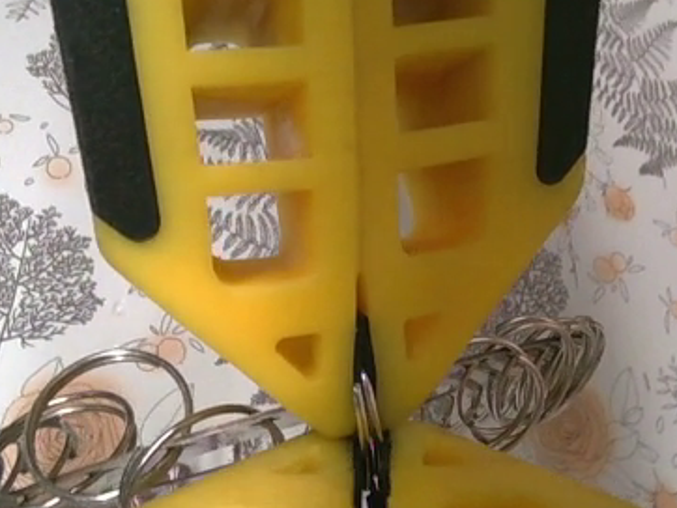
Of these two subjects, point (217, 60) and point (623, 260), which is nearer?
point (217, 60)

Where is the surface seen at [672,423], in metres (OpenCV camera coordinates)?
(0.148, 0.074, 0.326)

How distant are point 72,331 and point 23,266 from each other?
0.096 ft

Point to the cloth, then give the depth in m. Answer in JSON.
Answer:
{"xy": [8, 378], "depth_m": 0.249}

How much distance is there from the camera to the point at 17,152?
273mm

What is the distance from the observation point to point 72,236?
0.270 metres

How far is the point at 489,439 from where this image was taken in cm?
28.5

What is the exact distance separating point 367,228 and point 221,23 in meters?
0.030

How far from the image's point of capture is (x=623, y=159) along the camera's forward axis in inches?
14.50

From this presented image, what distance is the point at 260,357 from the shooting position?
0.257ft

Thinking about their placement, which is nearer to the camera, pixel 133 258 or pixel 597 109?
pixel 133 258

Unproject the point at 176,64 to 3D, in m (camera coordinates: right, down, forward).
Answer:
(-0.014, -0.017, 0.064)

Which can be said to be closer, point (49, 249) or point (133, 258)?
point (133, 258)

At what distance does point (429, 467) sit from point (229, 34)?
0.055 m

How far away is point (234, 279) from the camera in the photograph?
0.248ft

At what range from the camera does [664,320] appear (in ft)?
1.125

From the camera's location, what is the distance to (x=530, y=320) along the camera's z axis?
1.026 feet

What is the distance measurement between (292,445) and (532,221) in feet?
0.120
